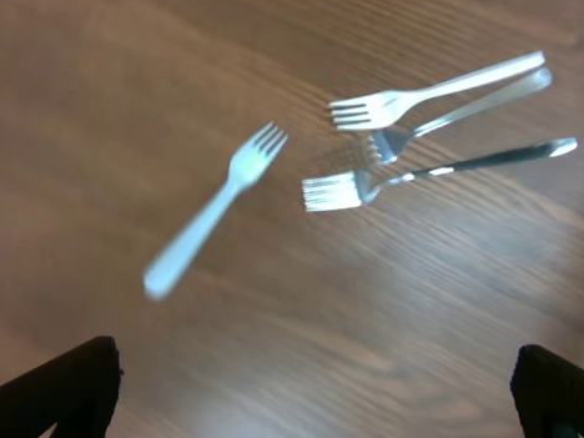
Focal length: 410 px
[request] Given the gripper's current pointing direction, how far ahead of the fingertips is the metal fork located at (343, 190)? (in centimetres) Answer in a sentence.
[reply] The along-axis distance from the fingertips to the metal fork located at (343, 190) works out to 21.5 centimetres.
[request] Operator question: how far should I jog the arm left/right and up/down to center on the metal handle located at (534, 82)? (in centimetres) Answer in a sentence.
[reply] The in-plane displacement between the gripper axis and the metal handle located at (534, 82) amounts to 16.5 centimetres to the right and 2.8 centimetres up.
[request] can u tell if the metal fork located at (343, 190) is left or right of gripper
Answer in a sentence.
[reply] Aligning the TCP with the metal fork located at (343, 190) requires a shift to the right.
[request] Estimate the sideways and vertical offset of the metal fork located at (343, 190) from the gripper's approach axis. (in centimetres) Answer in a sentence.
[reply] Aligning the claw with the metal fork located at (343, 190) in gripper coordinates takes 2.0 centimetres to the right and 4.7 centimetres down.
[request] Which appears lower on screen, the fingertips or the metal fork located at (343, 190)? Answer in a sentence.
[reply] In the image, the fingertips appear lower than the metal fork located at (343, 190).
